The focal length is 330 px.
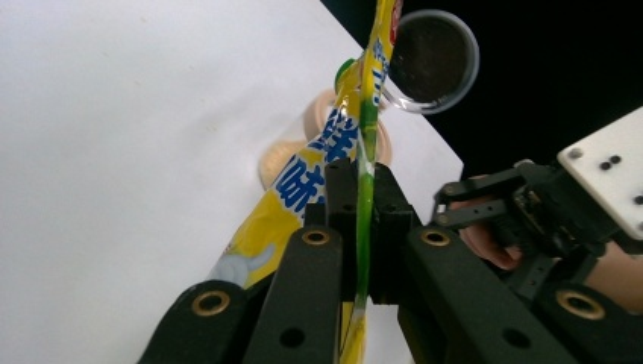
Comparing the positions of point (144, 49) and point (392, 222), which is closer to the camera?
point (392, 222)

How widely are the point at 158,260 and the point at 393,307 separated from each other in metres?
0.226

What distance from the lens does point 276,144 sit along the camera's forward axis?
0.328m

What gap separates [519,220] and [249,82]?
0.274 metres

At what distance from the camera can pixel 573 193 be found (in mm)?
187

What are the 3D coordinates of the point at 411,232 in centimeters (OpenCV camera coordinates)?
(2.1, 1.2, 7.6)

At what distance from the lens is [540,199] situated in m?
0.203

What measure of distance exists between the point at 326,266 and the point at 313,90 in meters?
0.359

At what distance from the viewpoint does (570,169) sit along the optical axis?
17.0 cm

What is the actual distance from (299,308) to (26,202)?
21.9 cm

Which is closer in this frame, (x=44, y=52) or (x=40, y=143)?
(x=40, y=143)

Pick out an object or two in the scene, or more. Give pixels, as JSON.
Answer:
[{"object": "pouch", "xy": [361, 152]}]

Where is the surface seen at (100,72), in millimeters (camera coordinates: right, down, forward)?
(-170, -85, 252)

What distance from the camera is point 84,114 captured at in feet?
0.761

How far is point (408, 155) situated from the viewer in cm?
46.7

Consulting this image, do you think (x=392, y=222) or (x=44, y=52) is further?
(x=44, y=52)

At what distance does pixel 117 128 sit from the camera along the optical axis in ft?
0.793

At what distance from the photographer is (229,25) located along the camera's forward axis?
360 mm
